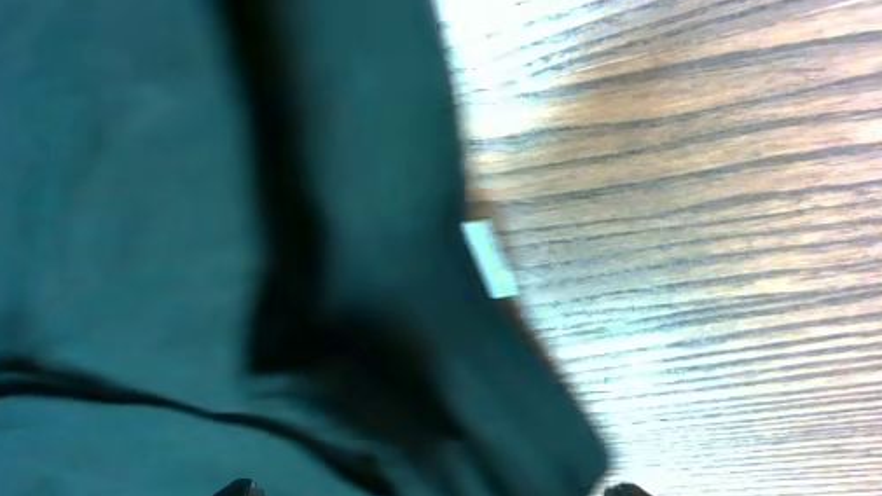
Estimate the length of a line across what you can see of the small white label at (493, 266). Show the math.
Real size ≈ 2.7 cm
Endpoints: (472, 220), (508, 298)
Size in the image = √((508 - 472)² + (298 - 220)²) = 86 px
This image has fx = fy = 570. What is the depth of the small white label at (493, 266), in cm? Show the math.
Depth = focal length · real size / size in the image = 570 · 2.7 / 86 = 17.9 cm
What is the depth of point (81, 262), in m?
0.18
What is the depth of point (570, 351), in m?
0.18
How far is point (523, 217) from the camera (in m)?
0.16
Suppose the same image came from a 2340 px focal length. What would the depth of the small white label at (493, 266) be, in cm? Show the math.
Depth = focal length · real size / size in the image = 2340 · 2.7 / 86 = 73.5 cm
